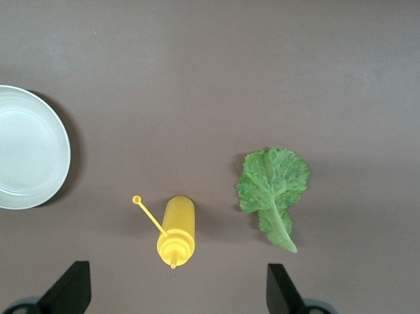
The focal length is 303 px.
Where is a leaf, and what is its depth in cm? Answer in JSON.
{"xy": [273, 191], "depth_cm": 48.1}
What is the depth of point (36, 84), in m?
0.48
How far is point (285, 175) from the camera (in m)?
0.48
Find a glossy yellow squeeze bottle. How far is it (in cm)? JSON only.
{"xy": [176, 233], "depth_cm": 37.8}
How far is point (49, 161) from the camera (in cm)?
49.6
